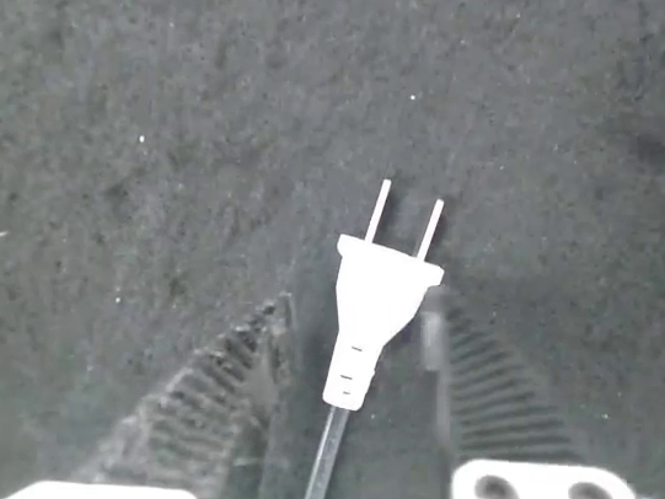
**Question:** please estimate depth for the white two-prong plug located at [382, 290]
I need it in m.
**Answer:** 0.128 m.

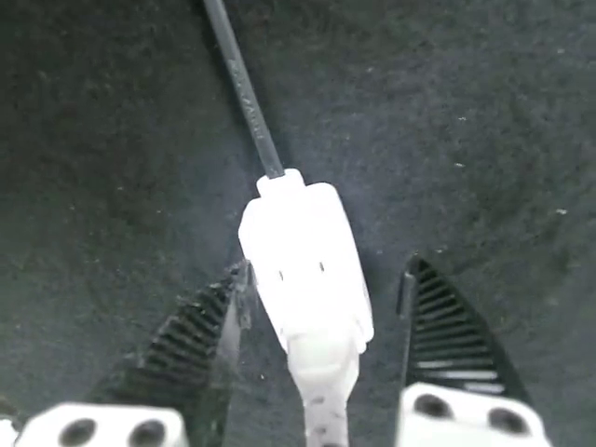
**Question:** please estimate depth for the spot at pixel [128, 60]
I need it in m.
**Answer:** 0.110 m.

